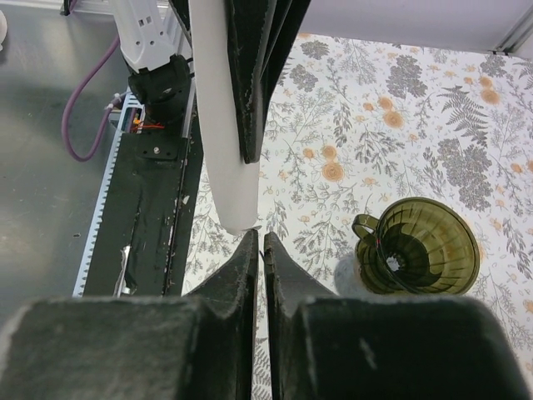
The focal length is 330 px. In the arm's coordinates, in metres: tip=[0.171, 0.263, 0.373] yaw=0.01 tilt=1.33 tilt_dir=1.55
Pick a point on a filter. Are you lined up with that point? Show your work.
Filter: at (223, 125)
Going straight down, the gripper lands at: (237, 318)
Error right in the picture ≈ -0.018 m
Error up in the picture ≈ 0.029 m
Picture right, in the arm's axes = (cos(yaw), sin(yaw)) = (cos(0.01), sin(0.01)) = (1.000, 0.010)
Picture up, in the arm's axes = (-sin(yaw), cos(yaw)) = (-0.010, 1.000)
Move = error right × picture right + error up × picture up = -0.018 × (1.000, 0.010) + 0.029 × (-0.010, 1.000) = (-0.018, 0.029) m
Target = tip + move = (0.171, 0.263) + (-0.018, 0.029) = (0.153, 0.292) m
Length of the move = √((-0.018)² + 0.029²) = 0.034 m
Lined up (within 0.02 m)? 0.034 ≥ 0.02, so no
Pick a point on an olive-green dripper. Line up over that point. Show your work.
Olive-green dripper: at (420, 246)
Going straight down, the gripper lands at: (237, 318)
Error right in the picture ≈ 0.204 m
Error up in the picture ≈ 0.061 m
Picture right, in the arm's axes = (cos(yaw), sin(yaw)) = (cos(0.01), sin(0.01)) = (1.000, 0.010)
Picture up, in the arm's axes = (-sin(yaw), cos(yaw)) = (-0.010, 1.000)
Move = error right × picture right + error up × picture up = 0.204 × (1.000, 0.010) + 0.061 × (-0.010, 1.000) = (0.203, 0.063) m
Target = tip + move = (0.171, 0.263) + (0.203, 0.063) = (0.374, 0.326) m
Length of the move = √(0.203² + 0.063²) = 0.213 m
Lined up before the move (within 0.02 m)? 0.213 ≥ 0.02, so no
